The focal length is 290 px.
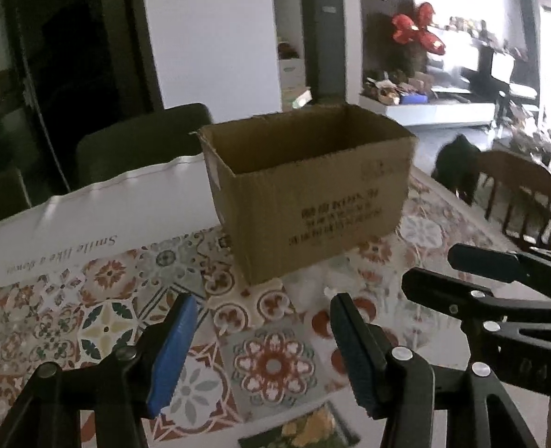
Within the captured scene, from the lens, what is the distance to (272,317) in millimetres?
302

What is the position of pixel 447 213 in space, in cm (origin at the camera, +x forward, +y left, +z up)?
(42.2, -29.2, 1.9)

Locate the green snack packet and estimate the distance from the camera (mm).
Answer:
(299, 440), 187 mm

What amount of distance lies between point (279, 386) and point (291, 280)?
0.135 meters

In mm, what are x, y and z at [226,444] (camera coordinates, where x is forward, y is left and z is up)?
(193, 41, -194)

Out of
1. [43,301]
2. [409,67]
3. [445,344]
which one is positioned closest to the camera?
[445,344]

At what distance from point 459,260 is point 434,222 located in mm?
271

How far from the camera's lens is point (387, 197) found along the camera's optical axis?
33.7 cm

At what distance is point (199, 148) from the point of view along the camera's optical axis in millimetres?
677

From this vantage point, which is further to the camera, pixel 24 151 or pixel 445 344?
pixel 24 151

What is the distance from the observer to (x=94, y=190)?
1.853 feet

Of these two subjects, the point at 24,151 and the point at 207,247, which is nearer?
the point at 207,247

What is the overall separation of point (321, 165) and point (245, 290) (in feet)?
0.560

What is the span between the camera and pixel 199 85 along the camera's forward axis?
4.026 feet

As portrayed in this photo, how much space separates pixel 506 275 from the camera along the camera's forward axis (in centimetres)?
13.9

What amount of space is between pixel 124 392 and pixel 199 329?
0.248m

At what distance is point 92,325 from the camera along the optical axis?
0.955ft

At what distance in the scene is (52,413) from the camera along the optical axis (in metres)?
0.046
